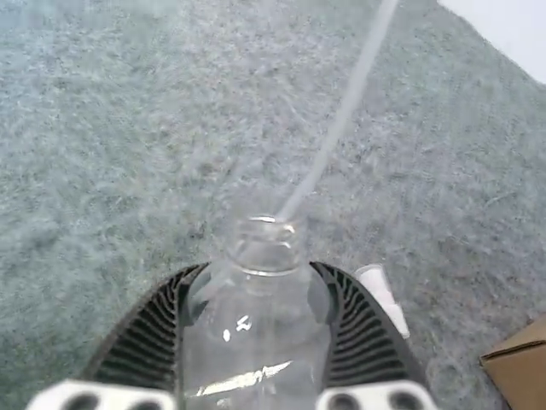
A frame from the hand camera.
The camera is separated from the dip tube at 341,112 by 29 centimetres.
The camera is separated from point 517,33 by 35 centimetres.
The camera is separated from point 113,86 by 27 centimetres.
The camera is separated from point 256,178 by 25 centimetres.
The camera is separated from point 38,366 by 18 centimetres.
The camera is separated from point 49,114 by 25 centimetres.
